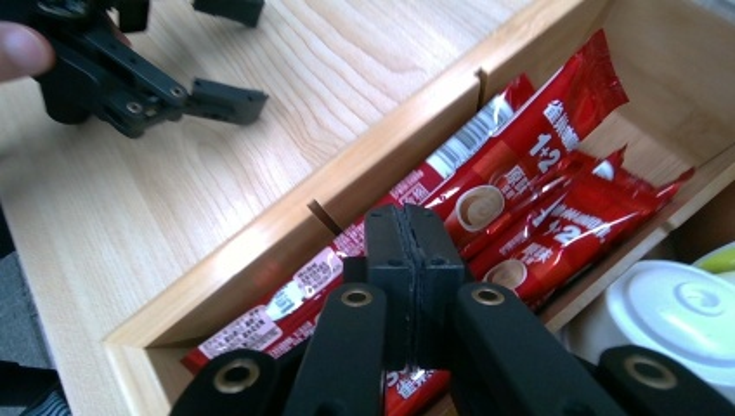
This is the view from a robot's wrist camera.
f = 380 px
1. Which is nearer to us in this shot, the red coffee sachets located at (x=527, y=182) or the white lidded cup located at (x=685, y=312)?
white lidded cup
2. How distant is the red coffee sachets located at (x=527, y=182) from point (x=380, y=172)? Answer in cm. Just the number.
4.9
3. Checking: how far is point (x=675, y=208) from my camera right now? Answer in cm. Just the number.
10.4
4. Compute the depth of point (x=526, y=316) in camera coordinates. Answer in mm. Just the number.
64
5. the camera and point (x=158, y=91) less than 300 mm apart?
Yep
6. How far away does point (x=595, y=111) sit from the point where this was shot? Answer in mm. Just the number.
131
